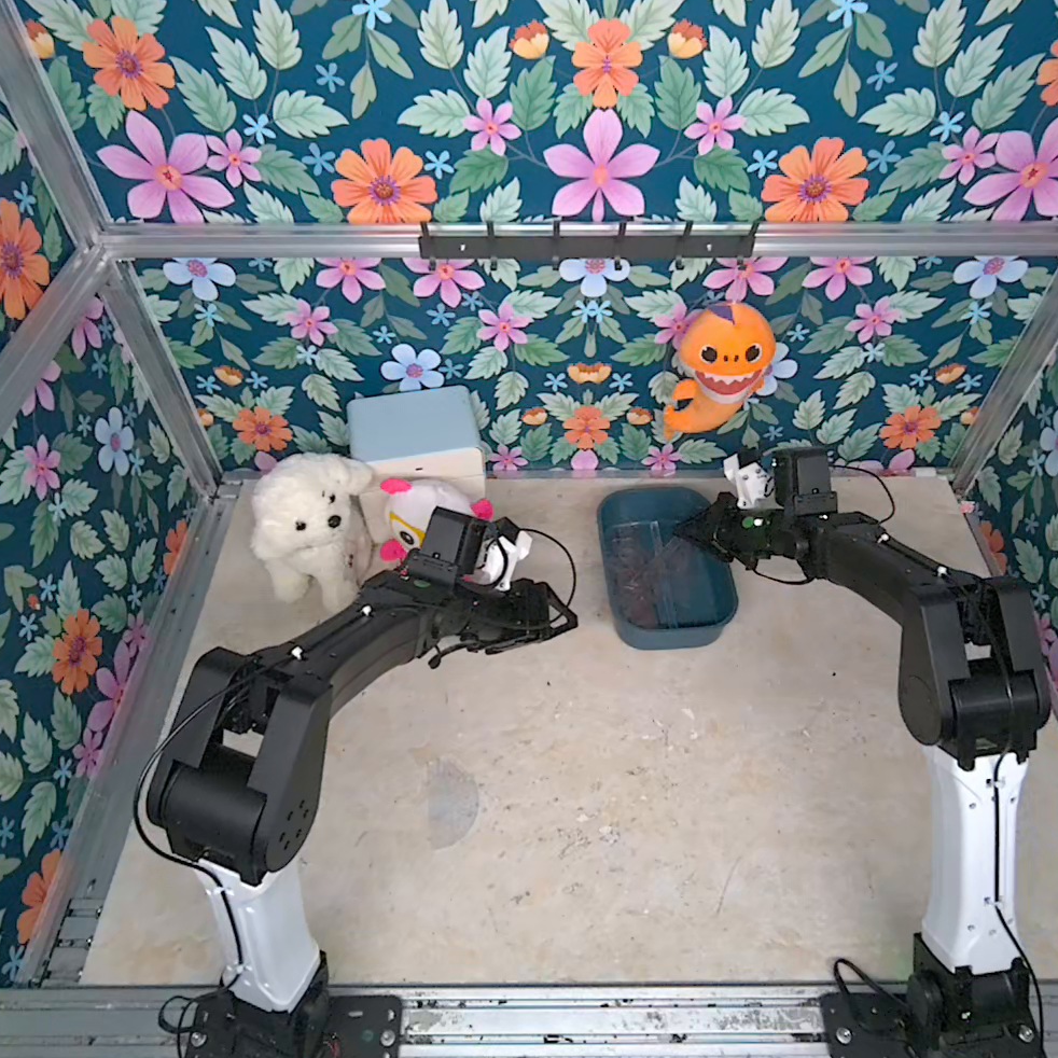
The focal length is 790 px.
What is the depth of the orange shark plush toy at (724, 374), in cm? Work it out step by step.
Actual size ≈ 10.1 cm
Edges: (685, 367), (762, 381)
Size in the image = √((762 - 685)² + (381 - 367)²) = 78 px
Distance from the camera = focal length · actual size / size in the image = 790 · 10.1 / 78 = 102.3 cm
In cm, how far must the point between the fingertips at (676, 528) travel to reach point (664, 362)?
24.3
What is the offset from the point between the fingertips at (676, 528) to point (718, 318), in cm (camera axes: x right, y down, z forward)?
4.0, -25.9, -7.3
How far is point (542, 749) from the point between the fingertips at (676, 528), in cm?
33.8
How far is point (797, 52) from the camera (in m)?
0.806
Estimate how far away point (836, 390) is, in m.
1.153
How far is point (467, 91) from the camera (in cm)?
83.5
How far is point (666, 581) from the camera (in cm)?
109.7
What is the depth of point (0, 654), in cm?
82.6
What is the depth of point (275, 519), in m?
0.936
